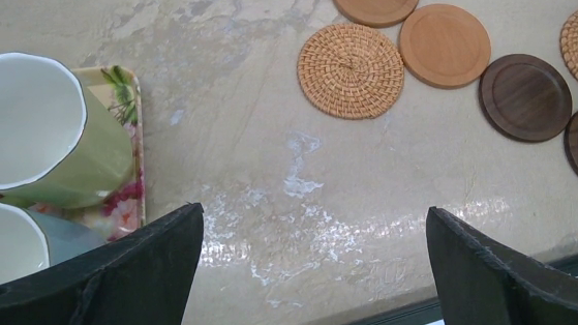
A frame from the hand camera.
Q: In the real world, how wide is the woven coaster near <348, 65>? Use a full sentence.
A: To fit around the woven coaster near <348, 65>, the fingers should spread 98 mm.
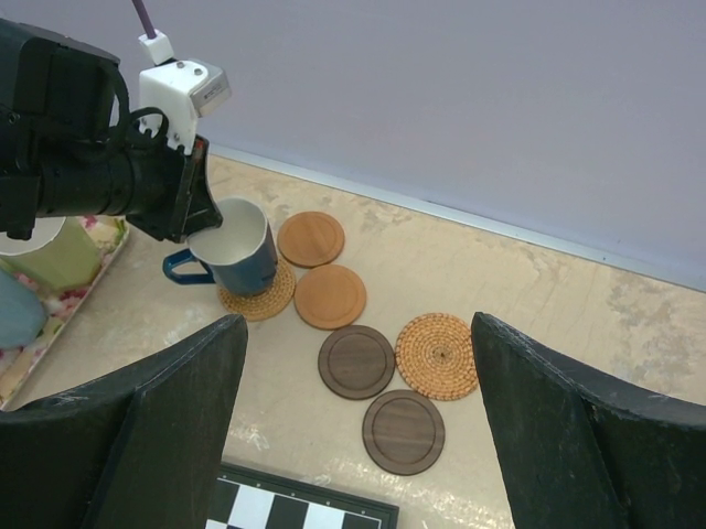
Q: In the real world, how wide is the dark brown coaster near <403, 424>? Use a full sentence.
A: To fit around the dark brown coaster near <403, 424>, the fingers should spread 89 mm.
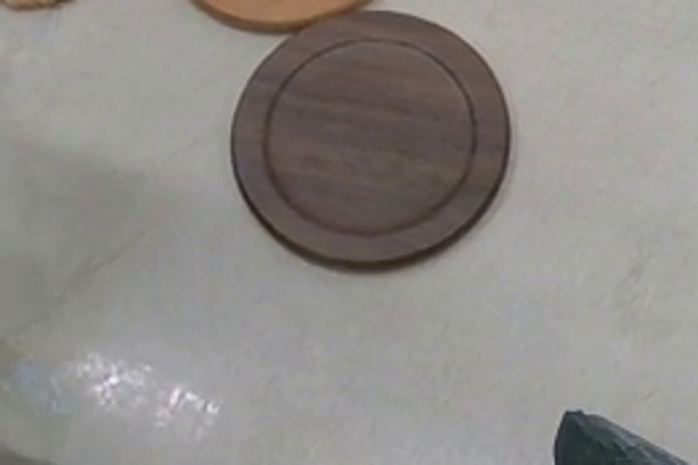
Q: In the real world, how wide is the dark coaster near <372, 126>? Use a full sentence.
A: To fit around the dark coaster near <372, 126>, the fingers should spread 89 mm.
